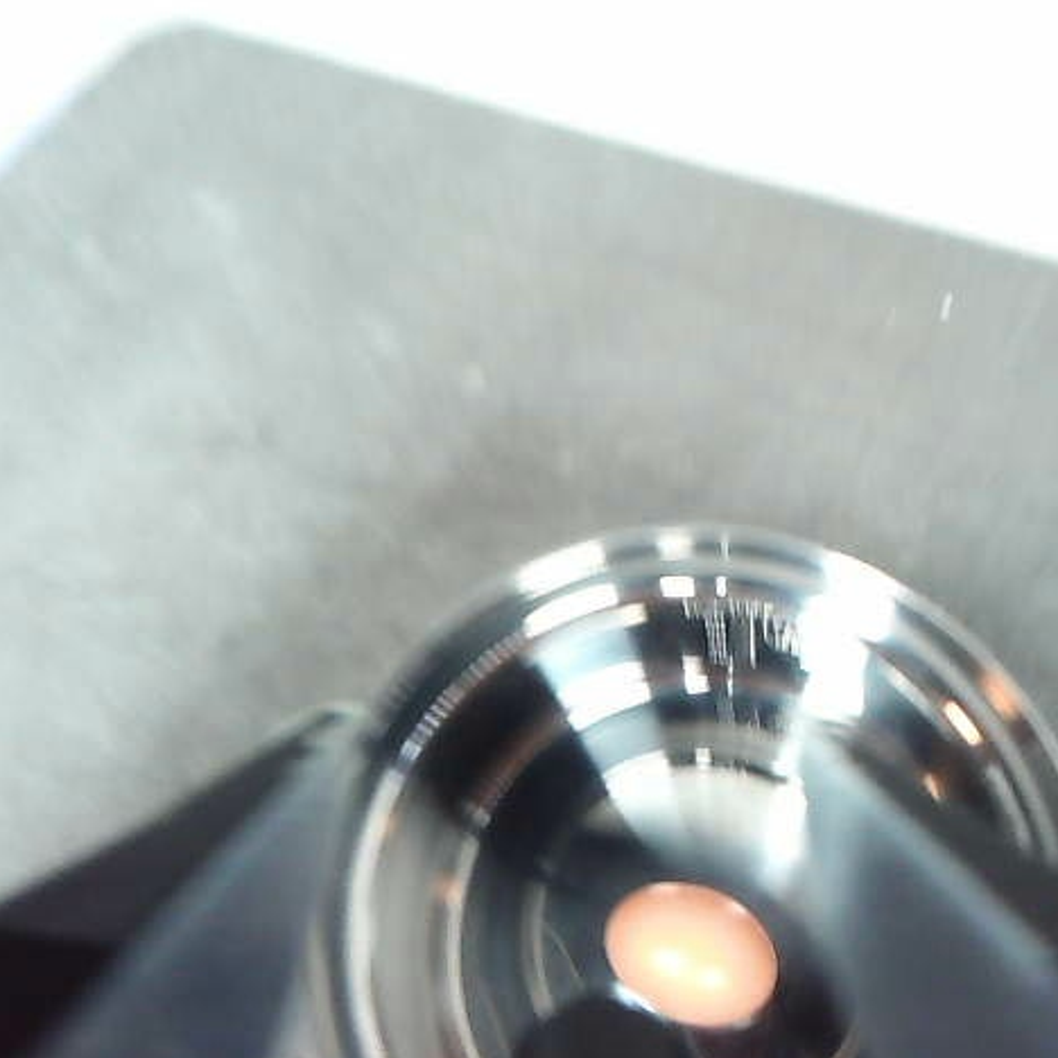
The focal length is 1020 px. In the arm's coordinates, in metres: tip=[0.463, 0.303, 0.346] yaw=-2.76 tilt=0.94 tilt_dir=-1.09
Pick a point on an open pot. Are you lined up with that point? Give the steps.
Open pot: at (729, 772)
Spot straight below the gripper: (687, 1028)
Gap right in the image ≈ 0.022 m
Gap up in the image ≈ 0.096 m
Image right, in the arm's axes = (cos(yaw), sin(yaw)) = (cos(-2.76), sin(-2.76)) = (-0.928, -0.372)
Image up, in the arm's axes = (-sin(yaw), cos(yaw)) = (0.372, -0.928)
Move = gap right * image right + gap up * image up = 0.022 * (-0.928, -0.372) + 0.096 * (0.372, -0.928) = (0.015, -0.097) m
Goal = tip + move = (0.463, 0.303) + (0.015, -0.097) = (0.478, 0.206) m
Distance to move = sqrt(0.015^2 + (-0.097)^2) = 0.098 m
Lined up (within 0.02 m)? 0.098 >= 0.02, so no
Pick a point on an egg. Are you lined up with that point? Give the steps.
Egg: at (688, 952)
Spot straight below the gripper: (687, 1028)
Gap right in the image ≈ 0.002 m
Gap up in the image ≈ 0.026 m
Image right, in the arm's axes = (cos(yaw), sin(yaw)) = (cos(-2.76), sin(-2.76)) = (-0.928, -0.372)
Image up, in the arm's axes = (-sin(yaw), cos(yaw)) = (0.372, -0.928)
Move = gap right * image right + gap up * image up = 0.002 * (-0.928, -0.372) + 0.026 * (0.372, -0.928) = (0.008, -0.025) m
Goal = tip + move = (0.463, 0.303) + (0.008, -0.025) = (0.471, 0.278) m
Distance to move = sqrt(0.008^2 + (-0.025)^2) = 0.026 m
Lined up (within 0.02 m)? 0.026 >= 0.02, so no
